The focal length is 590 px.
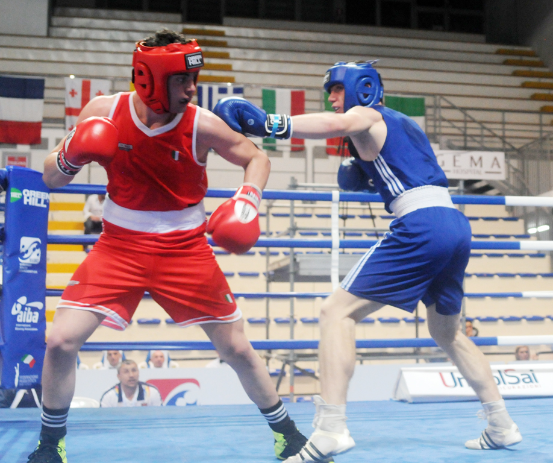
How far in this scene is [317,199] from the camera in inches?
117

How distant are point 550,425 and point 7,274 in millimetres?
2367

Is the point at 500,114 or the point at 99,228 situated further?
the point at 500,114

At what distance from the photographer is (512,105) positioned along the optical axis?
40.0 feet

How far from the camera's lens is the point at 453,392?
10.2 feet

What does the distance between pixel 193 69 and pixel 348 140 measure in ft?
2.31

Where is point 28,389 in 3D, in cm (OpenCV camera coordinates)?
(-117, 75, 276)

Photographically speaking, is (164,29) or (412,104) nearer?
(164,29)

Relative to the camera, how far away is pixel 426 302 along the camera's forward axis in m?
2.20

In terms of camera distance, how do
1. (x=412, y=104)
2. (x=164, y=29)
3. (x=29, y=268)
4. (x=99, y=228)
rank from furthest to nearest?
(x=412, y=104), (x=99, y=228), (x=29, y=268), (x=164, y=29)

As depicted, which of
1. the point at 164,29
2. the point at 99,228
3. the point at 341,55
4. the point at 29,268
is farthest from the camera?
the point at 341,55

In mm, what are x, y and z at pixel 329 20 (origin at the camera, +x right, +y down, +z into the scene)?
(1244, -4912, 13656)

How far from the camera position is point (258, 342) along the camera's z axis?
110 inches

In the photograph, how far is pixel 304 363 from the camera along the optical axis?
816cm

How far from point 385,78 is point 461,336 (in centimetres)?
1045

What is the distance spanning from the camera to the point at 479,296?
348cm

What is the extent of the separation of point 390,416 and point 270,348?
64cm

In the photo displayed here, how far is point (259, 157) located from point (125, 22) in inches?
444

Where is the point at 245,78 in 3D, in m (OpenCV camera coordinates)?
(-0.61, -3.01, 11.50)

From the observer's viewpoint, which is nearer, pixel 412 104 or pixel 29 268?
pixel 29 268

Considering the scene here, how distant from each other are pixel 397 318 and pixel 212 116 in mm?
7233

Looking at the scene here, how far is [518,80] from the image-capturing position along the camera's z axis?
41.4 ft

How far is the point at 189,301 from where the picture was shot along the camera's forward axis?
1.93 metres
